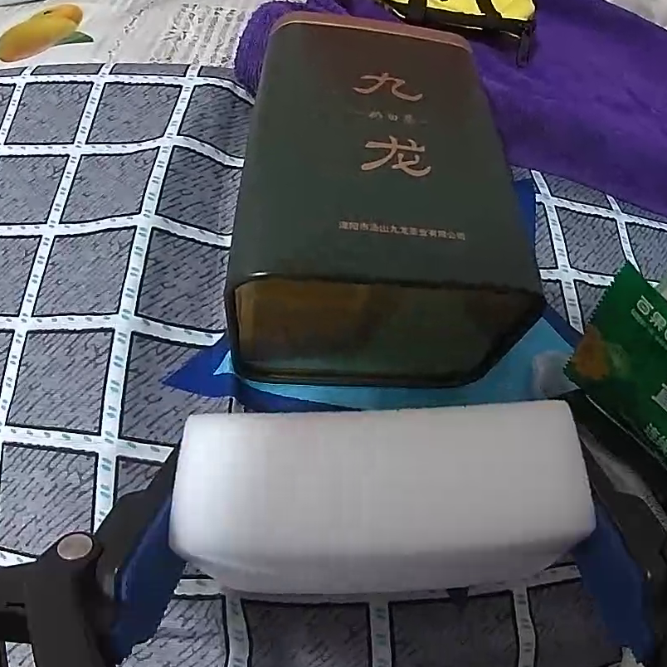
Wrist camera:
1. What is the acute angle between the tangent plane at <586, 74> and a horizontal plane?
~2 degrees.
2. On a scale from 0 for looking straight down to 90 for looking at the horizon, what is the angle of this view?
~29 degrees.
